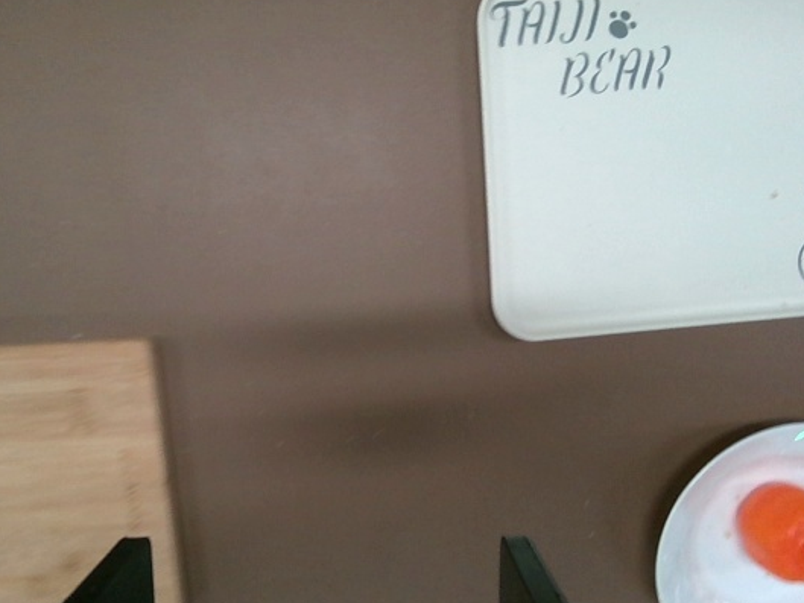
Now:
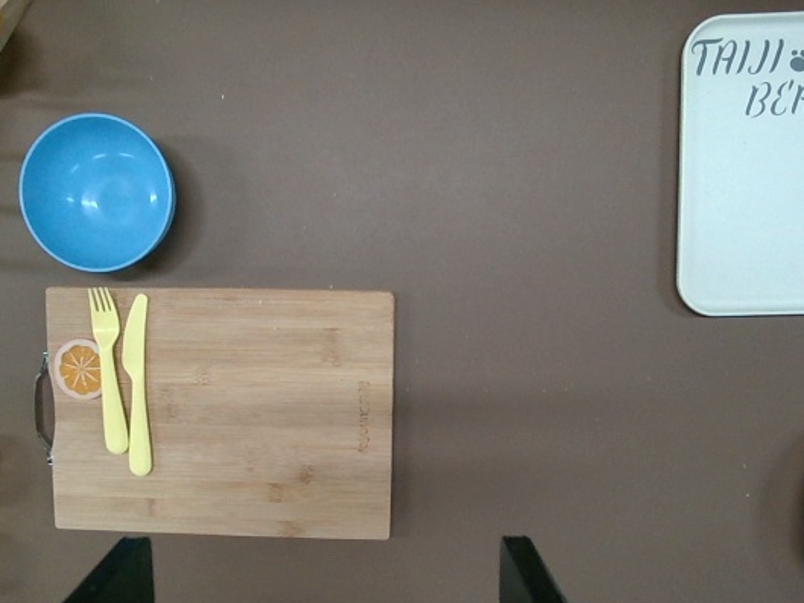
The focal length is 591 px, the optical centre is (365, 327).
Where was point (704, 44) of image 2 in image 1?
[505, 7]
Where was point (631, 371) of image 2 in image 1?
[449, 408]
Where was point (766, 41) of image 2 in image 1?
[579, 1]
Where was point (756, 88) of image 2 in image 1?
[571, 61]
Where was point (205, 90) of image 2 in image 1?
out of view
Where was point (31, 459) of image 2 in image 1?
out of view
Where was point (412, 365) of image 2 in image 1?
[187, 422]
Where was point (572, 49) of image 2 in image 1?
[344, 20]
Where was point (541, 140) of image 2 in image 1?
[316, 138]
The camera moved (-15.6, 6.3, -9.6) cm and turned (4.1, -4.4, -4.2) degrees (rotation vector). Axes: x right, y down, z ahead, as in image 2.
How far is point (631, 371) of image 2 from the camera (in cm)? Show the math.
Match in image 1: (449, 408)
Lens distortion: small
Without the rotation = (449, 408) rotated by (-4.1, 4.4, 4.2) degrees = (489, 461)
Parallax in x = 489 - 631 = -142 px
Pixels from centre = 489 - 365 = 124 px
Depth = (focal length * move right - pixels from centre * move ahead) / parallax = (591 * (-15.6) - 124 * (-9.6)) / (-142) = (-9219.6 - (-1190.4)) / (-142) = -8029.2 / (-142) = 56.5 cm
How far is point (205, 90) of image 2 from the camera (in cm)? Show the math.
Match in image 1: out of view, so can't triangulate
Depth by eye: about 54.7 cm
